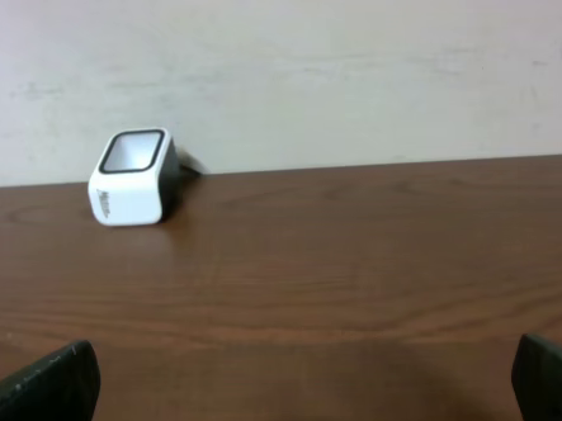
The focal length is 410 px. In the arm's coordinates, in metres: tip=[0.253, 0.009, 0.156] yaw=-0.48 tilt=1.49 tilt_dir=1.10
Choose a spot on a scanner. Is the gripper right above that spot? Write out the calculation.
Scanner: at (132, 178)
Going straight down, the gripper lands: below the picture
Gap right in the picture ≈ -0.211 m
Gap up in the picture ≈ 0.379 m
Picture right, in the arm's axes = (cos(yaw), sin(yaw)) = (cos(-0.48), sin(-0.48)) = (0.887, -0.462)
Picture up, in the arm's axes = (-sin(yaw), cos(yaw)) = (0.462, 0.887)
Move = gap right × picture right + gap up × picture up = -0.211 × (0.887, -0.462) + 0.379 × (0.462, 0.887) = (-0.012, 0.434) m
New position = tip + move = (0.253, 0.009) + (-0.012, 0.434) = (0.241, 0.443) m
Length of the move = √((-0.012)² + 0.434²) = 0.434 m
Lined up (within 0.02 m)? 0.434 ≥ 0.02, so no
